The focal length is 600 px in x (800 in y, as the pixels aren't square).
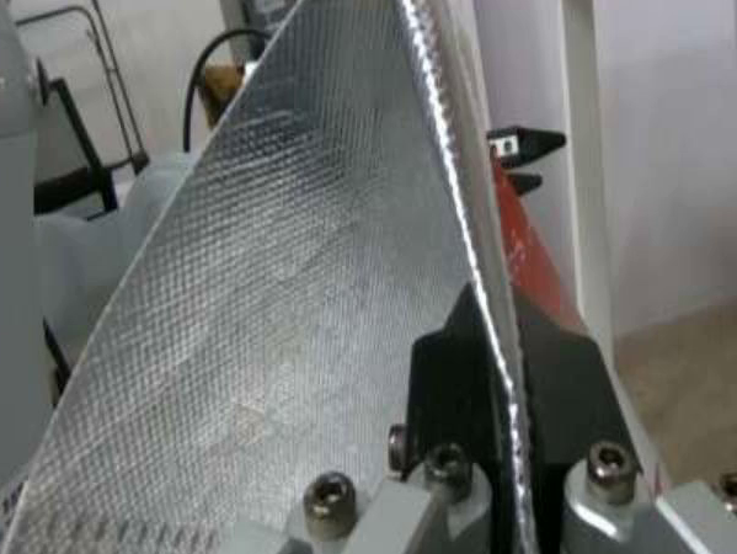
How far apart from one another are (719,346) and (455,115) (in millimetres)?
1294

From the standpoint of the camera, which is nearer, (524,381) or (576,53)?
(524,381)

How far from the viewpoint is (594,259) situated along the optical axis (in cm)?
88.2

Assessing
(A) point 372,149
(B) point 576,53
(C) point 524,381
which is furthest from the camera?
(B) point 576,53

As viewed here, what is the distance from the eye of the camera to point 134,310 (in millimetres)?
172

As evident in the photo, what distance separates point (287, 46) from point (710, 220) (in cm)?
138.8

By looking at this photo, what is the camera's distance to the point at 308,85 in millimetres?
161

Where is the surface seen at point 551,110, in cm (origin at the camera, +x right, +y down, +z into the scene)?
(38.1, -26.0, 120.4)

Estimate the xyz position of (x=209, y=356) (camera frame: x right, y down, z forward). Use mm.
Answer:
(-45, 17, 177)

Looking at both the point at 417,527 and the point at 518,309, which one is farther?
the point at 518,309

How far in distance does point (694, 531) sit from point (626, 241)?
1.350 meters

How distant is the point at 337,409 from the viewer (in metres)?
0.187

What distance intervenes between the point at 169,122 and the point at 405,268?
294.2cm

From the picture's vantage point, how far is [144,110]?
9.500ft

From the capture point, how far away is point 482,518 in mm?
88

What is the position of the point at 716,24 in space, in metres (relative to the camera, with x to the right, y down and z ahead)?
(0.752, -0.413, 1.208)

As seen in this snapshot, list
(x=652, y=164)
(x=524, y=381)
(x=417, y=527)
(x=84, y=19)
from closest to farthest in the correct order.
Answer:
(x=417, y=527), (x=524, y=381), (x=652, y=164), (x=84, y=19)

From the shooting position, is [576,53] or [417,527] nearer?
[417,527]

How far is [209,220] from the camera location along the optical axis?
0.558ft

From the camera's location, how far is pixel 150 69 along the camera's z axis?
2.881 meters

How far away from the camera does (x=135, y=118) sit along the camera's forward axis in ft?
9.466

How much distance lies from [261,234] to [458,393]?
3.34 inches
